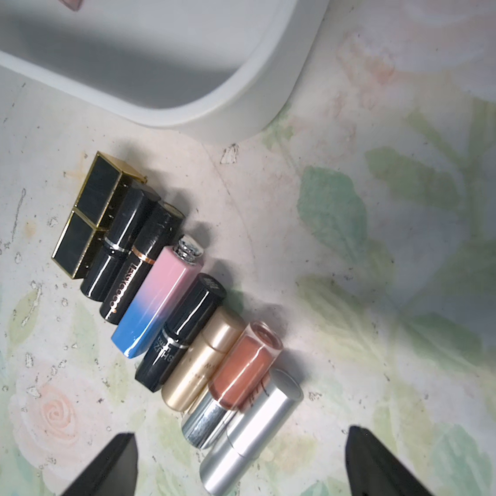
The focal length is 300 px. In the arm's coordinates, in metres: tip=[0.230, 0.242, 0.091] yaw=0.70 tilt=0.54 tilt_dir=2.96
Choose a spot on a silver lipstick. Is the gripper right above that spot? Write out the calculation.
Silver lipstick: pixel (265, 421)
Spot straight below the gripper: (286, 360)
Gap right in the picture ≈ -0.008 m
Gap up in the picture ≈ -0.025 m
Picture right, in the arm's axes = (cos(yaw), sin(yaw)) = (cos(0.70), sin(0.70)) = (0.765, 0.644)
Picture up, in the arm's axes = (-sin(yaw), cos(yaw)) = (-0.644, 0.765)
Move = gap right · picture right + gap up · picture up = -0.008 · (0.765, 0.644) + (-0.025) · (-0.644, 0.765) = (0.010, -0.024) m
Goal = tip + move = (0.230, 0.242) + (0.010, -0.024) = (0.240, 0.218) m
Length of the move = √(0.010² + (-0.024)²) = 0.026 m
Lined up (within 0.02 m)? 0.026 ≥ 0.02, so no
